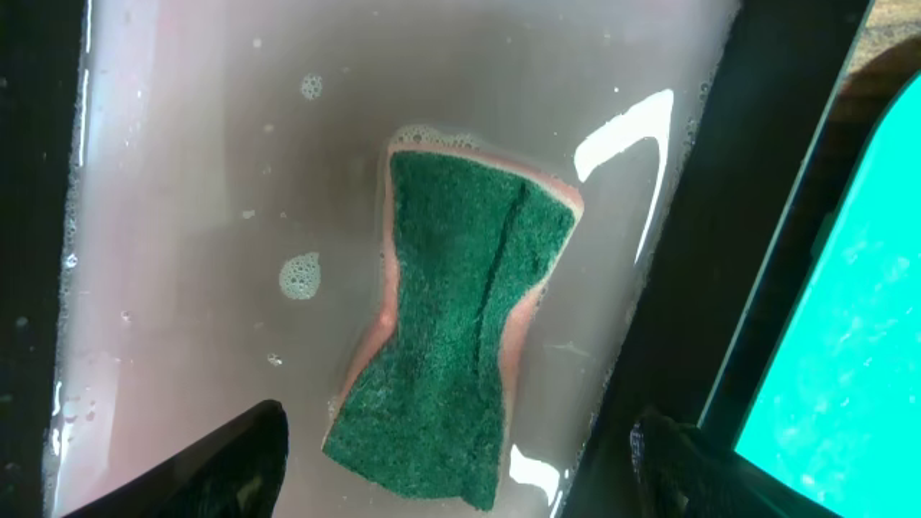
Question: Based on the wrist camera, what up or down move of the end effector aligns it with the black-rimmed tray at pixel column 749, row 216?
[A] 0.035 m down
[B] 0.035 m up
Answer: [B] 0.035 m up

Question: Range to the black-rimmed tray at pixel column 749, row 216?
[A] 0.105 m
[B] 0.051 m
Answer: [A] 0.105 m

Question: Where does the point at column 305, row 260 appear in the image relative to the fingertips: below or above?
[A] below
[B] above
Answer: [B] above

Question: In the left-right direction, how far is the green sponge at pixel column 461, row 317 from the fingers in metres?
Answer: 0.001 m to the right.

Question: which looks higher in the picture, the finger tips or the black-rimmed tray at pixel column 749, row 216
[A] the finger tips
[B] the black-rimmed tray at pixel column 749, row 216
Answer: [B] the black-rimmed tray at pixel column 749, row 216

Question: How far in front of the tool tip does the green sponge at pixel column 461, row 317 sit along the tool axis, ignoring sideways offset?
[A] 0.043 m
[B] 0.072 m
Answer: [A] 0.043 m

